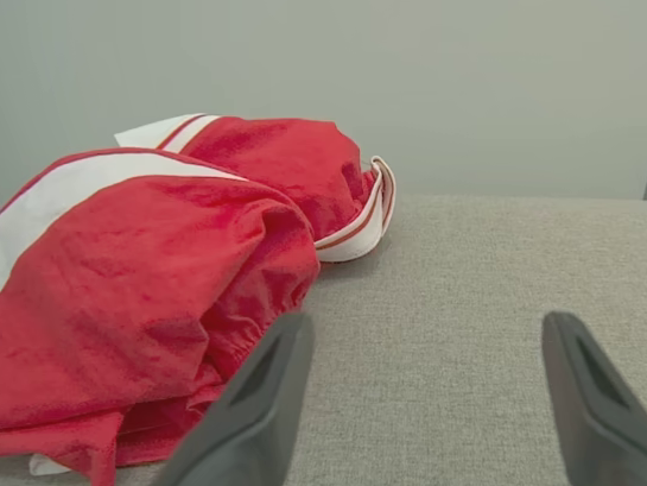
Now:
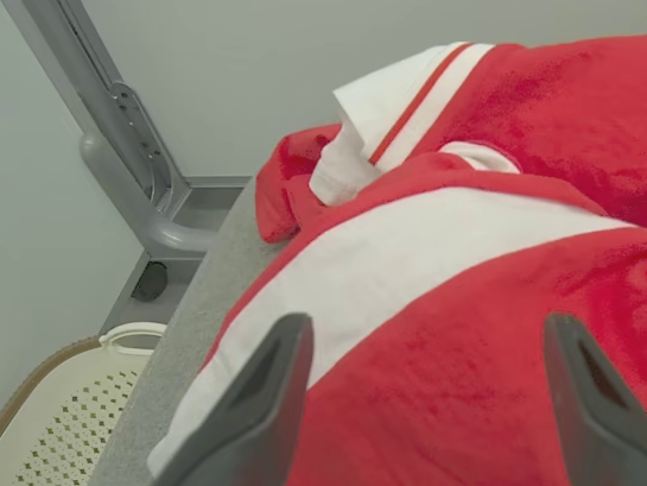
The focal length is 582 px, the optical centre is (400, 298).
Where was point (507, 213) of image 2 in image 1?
[176, 163]
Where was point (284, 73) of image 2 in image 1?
hidden
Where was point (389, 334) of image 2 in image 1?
[82, 206]
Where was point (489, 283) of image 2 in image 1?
[147, 183]
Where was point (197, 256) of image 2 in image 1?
hidden
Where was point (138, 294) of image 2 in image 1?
out of view
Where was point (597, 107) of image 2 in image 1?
[283, 152]
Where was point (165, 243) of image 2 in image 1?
out of view
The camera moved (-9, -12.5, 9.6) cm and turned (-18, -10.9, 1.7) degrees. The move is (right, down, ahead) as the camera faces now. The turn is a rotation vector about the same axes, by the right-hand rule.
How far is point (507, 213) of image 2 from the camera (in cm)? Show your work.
Same point in image 1: (176, 163)
Lens distortion: small
With the camera's turn undone = (176, 163) rotated by (18, 10.9, -1.7) degrees = (269, -32)
Shift in y = -32 - 213 = -245 px
Pixels from centre = -32 - 298 = -330 px
Depth = (focal length × move down - pixels from centre × move ahead) / shift = (582 × (-12.5) - (-330) × 9.6) / (-245) = (-7275 - (-3168)) / (-245) = -4107 / (-245) = 16.8 cm
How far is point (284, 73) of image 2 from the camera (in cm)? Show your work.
Same point in image 1: hidden, so can't triangulate
Depth by eye ≈ 70.9 cm
